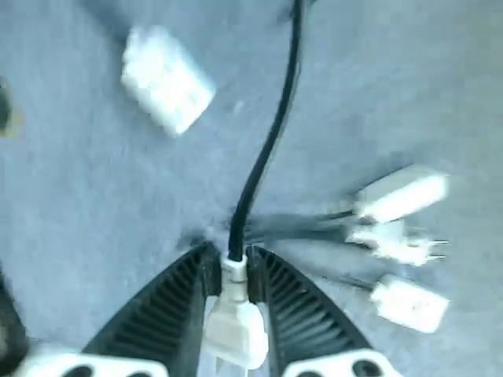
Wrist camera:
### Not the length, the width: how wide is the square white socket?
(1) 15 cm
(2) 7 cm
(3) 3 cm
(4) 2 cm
(3) 3 cm

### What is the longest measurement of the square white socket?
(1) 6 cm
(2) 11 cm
(1) 6 cm

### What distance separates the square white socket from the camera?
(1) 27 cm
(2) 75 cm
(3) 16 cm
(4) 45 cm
(1) 27 cm

